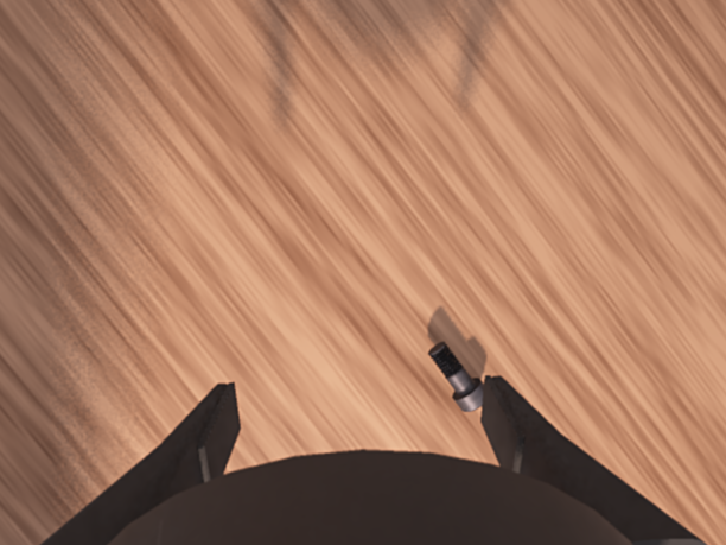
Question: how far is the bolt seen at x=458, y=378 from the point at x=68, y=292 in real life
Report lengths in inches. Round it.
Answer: I get 7 inches.

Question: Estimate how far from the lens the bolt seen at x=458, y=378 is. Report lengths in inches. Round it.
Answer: 7 inches or so.

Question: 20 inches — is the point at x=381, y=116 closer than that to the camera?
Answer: yes

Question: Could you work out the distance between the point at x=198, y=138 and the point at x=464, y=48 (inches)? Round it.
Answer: Just about 5 inches.

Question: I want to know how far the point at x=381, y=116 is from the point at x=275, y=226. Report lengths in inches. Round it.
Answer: About 3 inches apart.

